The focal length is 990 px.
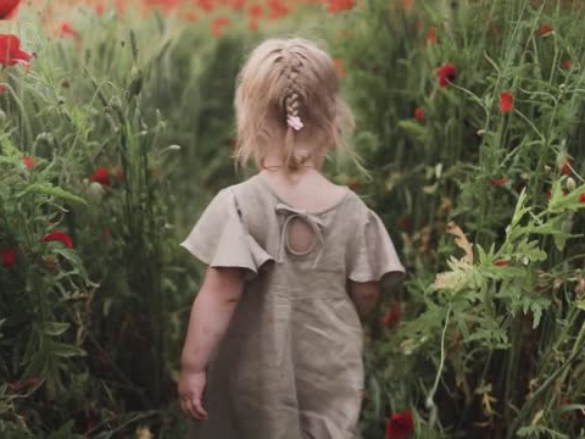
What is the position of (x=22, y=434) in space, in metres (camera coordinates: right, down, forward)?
(-0.52, 0.42, 1.91)

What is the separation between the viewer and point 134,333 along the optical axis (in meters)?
2.63

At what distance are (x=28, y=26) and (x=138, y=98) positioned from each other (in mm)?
305

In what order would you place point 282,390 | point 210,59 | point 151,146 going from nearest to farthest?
1. point 282,390
2. point 151,146
3. point 210,59

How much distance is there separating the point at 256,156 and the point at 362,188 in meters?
0.96

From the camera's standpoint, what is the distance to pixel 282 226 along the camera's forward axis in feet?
7.05

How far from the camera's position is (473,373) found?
8.49 feet

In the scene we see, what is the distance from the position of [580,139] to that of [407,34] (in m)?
0.83

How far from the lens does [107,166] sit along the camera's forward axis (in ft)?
8.82

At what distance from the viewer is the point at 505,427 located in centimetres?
247

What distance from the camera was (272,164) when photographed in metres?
2.20

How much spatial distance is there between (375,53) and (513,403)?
125 centimetres

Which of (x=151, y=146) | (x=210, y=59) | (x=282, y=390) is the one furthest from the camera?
(x=210, y=59)

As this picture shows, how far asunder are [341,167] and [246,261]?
1216 millimetres

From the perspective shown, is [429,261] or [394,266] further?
[429,261]

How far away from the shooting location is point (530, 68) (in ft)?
8.07

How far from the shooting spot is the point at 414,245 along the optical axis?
294cm

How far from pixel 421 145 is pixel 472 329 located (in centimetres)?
72

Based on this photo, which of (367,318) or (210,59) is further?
(210,59)

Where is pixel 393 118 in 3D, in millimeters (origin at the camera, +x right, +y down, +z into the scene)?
(320, -320, 3138)

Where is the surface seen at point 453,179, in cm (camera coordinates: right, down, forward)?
(43, -11, 263)

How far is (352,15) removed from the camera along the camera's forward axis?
10.7 feet

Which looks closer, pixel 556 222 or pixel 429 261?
pixel 556 222
